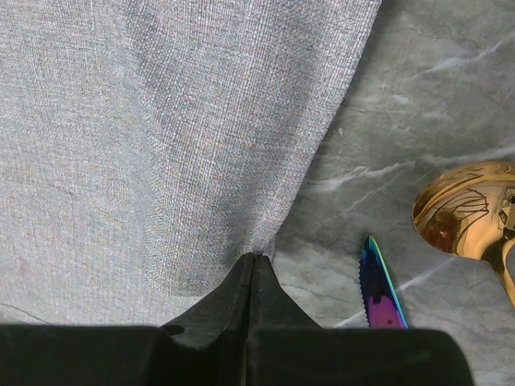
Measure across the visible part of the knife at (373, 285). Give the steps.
True size ≈ 1.4 cm
Edge pixels: (361, 290), (391, 280)
Apparent size = √((391 − 361)² + (290 − 280)²) = 32 px
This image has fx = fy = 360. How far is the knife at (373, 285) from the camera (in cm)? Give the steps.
Depth = focal length × true size / apparent size = 360 × 1.4 / 32 = 15.7 cm
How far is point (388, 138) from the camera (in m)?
0.136
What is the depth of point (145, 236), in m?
0.190
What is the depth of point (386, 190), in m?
0.146
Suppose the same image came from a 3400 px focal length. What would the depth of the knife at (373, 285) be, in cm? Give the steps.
Depth = focal length × true size / apparent size = 3400 × 1.4 / 32 = 148.8 cm
